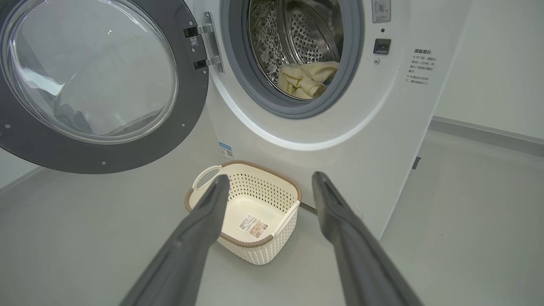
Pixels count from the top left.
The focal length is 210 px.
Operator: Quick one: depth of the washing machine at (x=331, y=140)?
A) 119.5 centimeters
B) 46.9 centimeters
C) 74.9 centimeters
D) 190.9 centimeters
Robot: B
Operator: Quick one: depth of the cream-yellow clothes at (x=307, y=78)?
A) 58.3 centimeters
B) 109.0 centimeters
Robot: A
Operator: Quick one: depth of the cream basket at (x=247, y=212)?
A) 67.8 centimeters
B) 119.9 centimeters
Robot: A
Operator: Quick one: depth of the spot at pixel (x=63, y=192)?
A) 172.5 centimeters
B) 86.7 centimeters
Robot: B
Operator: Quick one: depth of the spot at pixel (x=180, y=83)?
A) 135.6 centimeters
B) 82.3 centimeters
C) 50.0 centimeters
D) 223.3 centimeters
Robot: C
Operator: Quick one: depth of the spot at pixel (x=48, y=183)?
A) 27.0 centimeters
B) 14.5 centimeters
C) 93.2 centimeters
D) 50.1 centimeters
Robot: C
